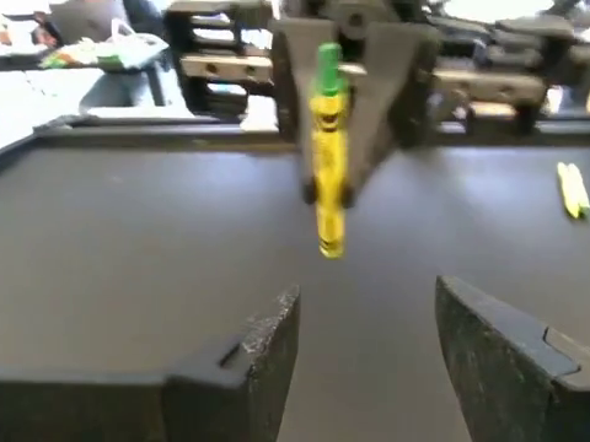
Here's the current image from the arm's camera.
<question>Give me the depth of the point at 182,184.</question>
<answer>41.3 centimeters</answer>
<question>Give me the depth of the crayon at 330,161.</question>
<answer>12.7 centimeters</answer>
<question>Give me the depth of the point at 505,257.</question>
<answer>27.6 centimeters</answer>
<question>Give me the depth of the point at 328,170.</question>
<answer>13.0 centimeters</answer>
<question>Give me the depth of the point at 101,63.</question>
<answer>163.0 centimeters</answer>
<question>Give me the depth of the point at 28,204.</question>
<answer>39.9 centimeters</answer>
